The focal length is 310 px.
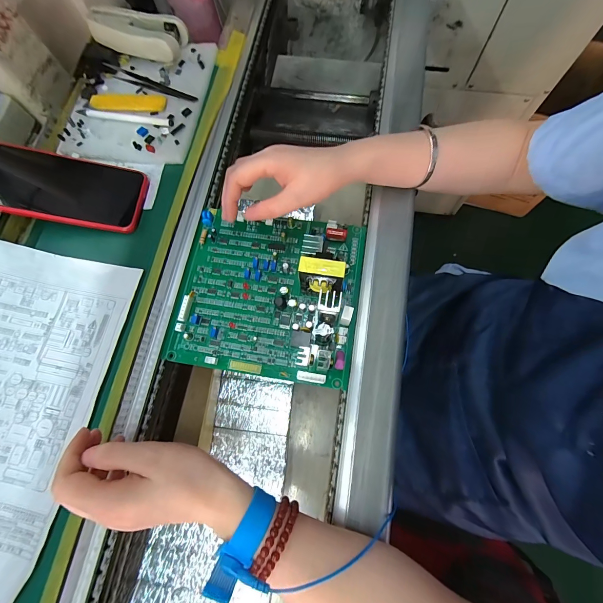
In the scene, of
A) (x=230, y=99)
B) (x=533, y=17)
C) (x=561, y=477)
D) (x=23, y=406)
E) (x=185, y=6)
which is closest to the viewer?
(x=561, y=477)

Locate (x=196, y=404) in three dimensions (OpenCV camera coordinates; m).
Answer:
(-0.133, 0.129, 0.390)

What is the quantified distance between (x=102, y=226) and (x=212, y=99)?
0.209 meters

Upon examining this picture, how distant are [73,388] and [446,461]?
1.335 feet

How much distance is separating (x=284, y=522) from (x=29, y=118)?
0.538 m

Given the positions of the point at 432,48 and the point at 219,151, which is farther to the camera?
the point at 432,48

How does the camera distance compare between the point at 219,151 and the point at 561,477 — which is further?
the point at 219,151

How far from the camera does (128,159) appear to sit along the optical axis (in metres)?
0.371

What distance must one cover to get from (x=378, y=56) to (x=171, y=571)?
90.2cm

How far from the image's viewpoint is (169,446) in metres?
0.230

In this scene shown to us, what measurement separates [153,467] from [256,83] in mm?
539

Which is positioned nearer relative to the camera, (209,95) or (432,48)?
(209,95)

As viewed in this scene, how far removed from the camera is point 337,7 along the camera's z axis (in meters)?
0.562

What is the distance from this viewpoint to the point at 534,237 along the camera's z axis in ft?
2.125

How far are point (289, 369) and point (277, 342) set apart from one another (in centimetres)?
2.9

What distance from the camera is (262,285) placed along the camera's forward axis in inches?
13.08

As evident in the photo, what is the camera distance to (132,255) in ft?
1.087

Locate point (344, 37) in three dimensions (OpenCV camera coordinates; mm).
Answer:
(84, -516, 607)

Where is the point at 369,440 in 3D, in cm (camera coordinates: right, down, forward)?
(5.9, 12.1, 26.9)

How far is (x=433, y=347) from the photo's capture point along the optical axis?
0.390 metres

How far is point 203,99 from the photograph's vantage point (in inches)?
15.02

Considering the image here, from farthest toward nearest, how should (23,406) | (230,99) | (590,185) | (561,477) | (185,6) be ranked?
1. (185,6)
2. (230,99)
3. (23,406)
4. (590,185)
5. (561,477)

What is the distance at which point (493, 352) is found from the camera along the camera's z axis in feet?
1.077
